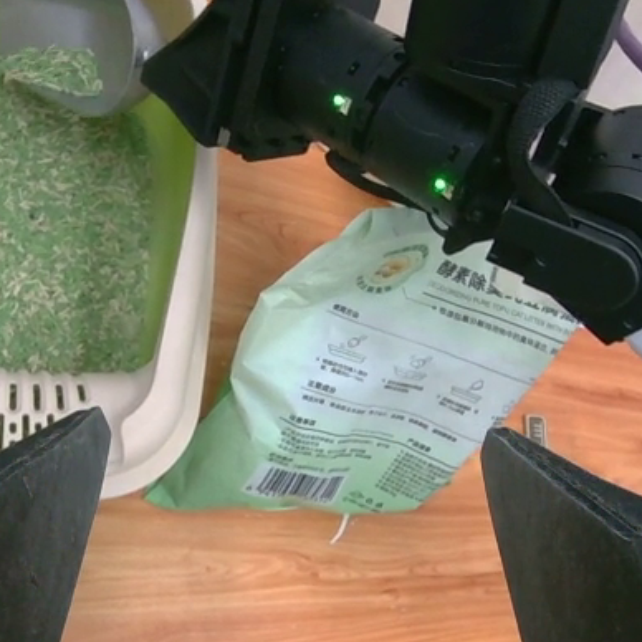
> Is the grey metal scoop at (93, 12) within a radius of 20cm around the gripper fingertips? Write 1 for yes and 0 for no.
0
